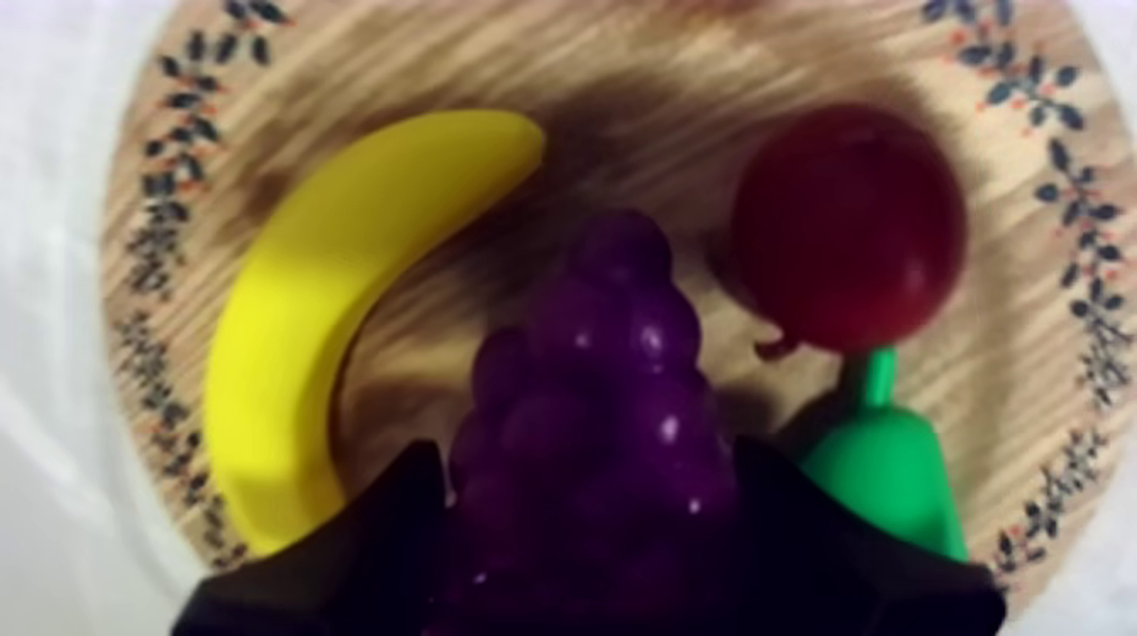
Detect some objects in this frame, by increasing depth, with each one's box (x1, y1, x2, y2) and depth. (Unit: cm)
1. red toy fruit: [731, 105, 966, 357]; 10.7 cm
2. yellow toy banana: [205, 110, 545, 555]; 13.1 cm
3. round wooden plate: [102, 0, 1137, 607]; 14.6 cm

